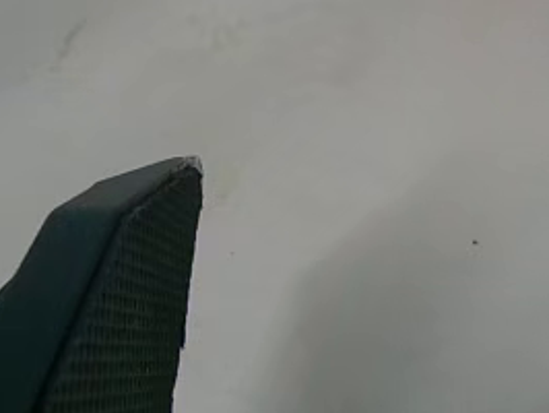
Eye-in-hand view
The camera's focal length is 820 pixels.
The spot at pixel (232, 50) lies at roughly 17.4 centimeters from the camera.
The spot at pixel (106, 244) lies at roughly 7.6 centimeters from the camera.
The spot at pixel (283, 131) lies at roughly 15.4 centimeters from the camera.
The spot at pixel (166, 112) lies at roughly 16.8 centimeters from the camera.
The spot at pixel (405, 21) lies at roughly 16.2 centimeters from the camera.
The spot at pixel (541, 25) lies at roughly 15.0 centimeters from the camera.
